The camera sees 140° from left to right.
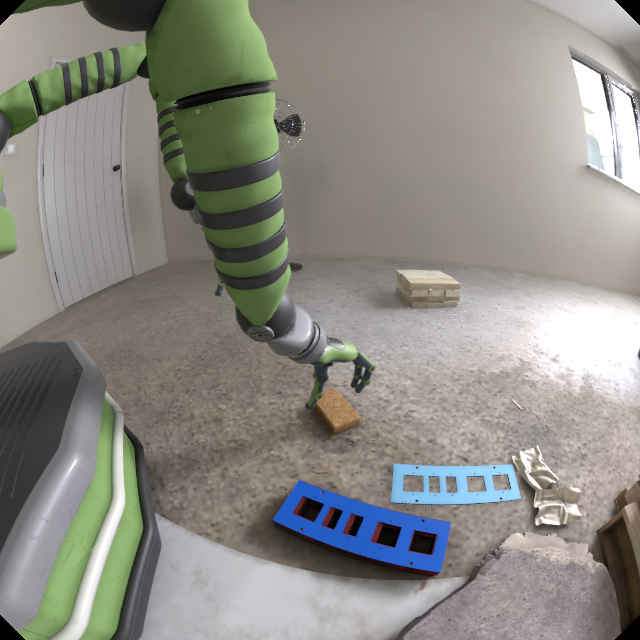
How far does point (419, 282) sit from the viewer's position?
1.04m

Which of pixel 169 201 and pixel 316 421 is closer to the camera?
pixel 316 421

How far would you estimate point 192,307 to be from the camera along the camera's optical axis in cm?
116.5

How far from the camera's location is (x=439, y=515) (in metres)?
0.30

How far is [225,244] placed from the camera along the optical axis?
0.682 feet

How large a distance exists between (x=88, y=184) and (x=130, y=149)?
58.0 centimetres

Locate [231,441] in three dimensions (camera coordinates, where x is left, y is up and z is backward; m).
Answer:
(0.179, -0.245, -0.470)

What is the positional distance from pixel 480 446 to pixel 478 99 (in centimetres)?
232.0

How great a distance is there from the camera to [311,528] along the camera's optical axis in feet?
0.93

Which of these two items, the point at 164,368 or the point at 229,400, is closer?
the point at 229,400

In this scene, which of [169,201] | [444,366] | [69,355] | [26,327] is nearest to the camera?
[69,355]

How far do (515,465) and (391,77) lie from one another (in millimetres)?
2362

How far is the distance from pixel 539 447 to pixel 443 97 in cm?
223.5

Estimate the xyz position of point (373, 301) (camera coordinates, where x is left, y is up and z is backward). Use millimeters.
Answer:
(-241, 83, -1161)

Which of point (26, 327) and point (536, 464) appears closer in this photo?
point (536, 464)

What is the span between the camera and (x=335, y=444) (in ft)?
1.53

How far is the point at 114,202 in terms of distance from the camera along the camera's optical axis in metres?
1.60

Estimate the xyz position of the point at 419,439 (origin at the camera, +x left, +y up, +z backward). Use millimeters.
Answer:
(-199, -239, -461)

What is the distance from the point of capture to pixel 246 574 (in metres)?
0.23

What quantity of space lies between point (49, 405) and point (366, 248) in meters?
2.04

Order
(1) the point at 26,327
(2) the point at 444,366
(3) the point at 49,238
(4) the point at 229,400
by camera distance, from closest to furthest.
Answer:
(4) the point at 229,400
(2) the point at 444,366
(1) the point at 26,327
(3) the point at 49,238

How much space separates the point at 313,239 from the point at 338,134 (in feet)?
2.89

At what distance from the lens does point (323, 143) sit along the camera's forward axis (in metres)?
1.70
